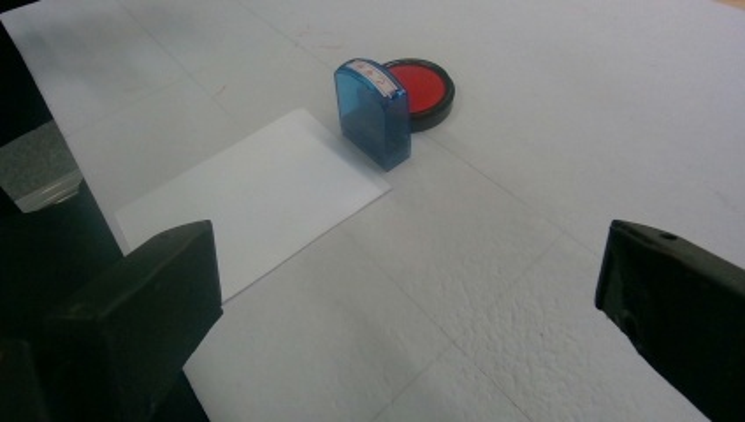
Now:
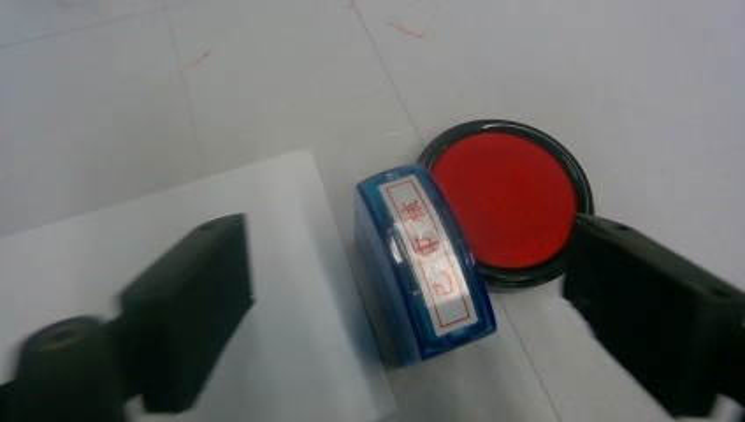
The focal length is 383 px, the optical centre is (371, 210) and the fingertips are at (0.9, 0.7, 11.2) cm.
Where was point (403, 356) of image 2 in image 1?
[384, 163]
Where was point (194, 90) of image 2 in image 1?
[224, 103]
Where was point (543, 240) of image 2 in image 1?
[432, 96]
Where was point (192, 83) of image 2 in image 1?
[222, 101]
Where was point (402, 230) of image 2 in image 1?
[359, 71]
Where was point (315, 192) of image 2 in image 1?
[313, 122]
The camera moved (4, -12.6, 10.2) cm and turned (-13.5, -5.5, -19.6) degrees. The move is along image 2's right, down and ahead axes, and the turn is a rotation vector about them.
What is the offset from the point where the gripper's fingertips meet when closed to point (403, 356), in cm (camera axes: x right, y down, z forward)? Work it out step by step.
In image 1: (384, 163)
Lens distortion: small
Without the rotation = (384, 163) rotated by (13.5, 5.5, 19.6) degrees = (454, 82)
Parallax in y = 82 - 356 = -274 px
Pixels from centre = 82 - 210 = -128 px
Depth = (focal length * move down - pixels from centre * move ahead) / parallax = (383 * (-12.6) - (-128) * 10.2) / (-274) = (-4825.8 - (-1305.6)) / (-274) = -3520.2 / (-274) = 12.8 cm
Right of the camera = (x - centre x) * depth / focal length = (403 - 371) * 12.8 / 383 = 1.1 cm
Down from the camera = (y - centre y) * depth / focal length = (356 - 210) * 12.8 / 383 = 4.9 cm
From the fingertips = (right, down, depth) - fingertips = (1.1, 4.9, 12.8) - (0.9, 0.7, 11.2) = (0.2, 4.2, 1.6) cm
Would the fingertips close on that exact spot? no
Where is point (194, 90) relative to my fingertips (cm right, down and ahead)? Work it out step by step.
In image 1: (224, 103)
Lens distortion: small
Without the rotation = (224, 103) rotated by (13.5, 5.5, 19.6) degrees = (314, -40)
Parallax in y = -40 - 90 = -130 px
Pixels from centre = -40 - 210 = -250 px
Depth = (focal length * move down - pixels from centre * move ahead) / parallax = (383 * (-12.6) - (-250) * 10.2) / (-130) = (-4825.8 - (-2550)) / (-130) = -2275.8 / (-130) = 17.5 cm
Right of the camera = (x - centre x) * depth / focal length = (194 - 371) * 17.5 / 383 = -8.1 cm
Down from the camera = (y - centre y) * depth / focal length = (90 - 210) * 17.5 / 383 = -5.5 cm
From the fingertips = (right, down, depth) - fingertips = (-8.1, -5.5, 17.5) - (0.9, 0.7, 11.2) = (-9.0, -6.2, 6.3) cm
Would the fingertips close on that exact spot? no
